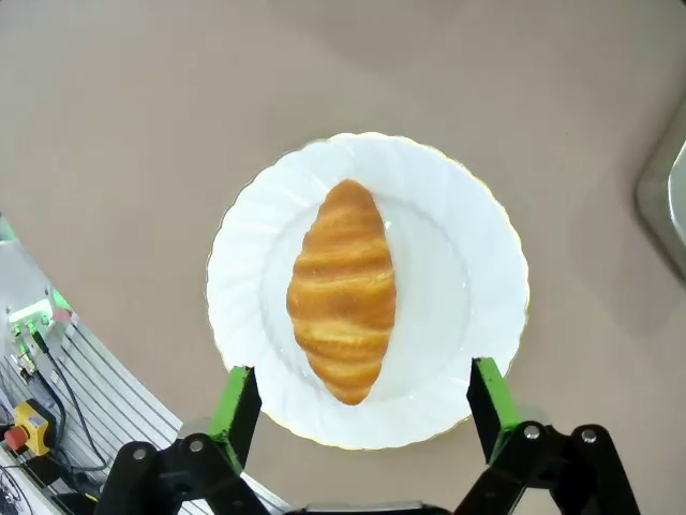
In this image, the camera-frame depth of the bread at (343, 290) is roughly 0.219 metres.
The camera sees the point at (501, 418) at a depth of 0.098 metres.
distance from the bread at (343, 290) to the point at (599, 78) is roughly 0.240 metres
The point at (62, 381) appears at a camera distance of 0.491 metres.
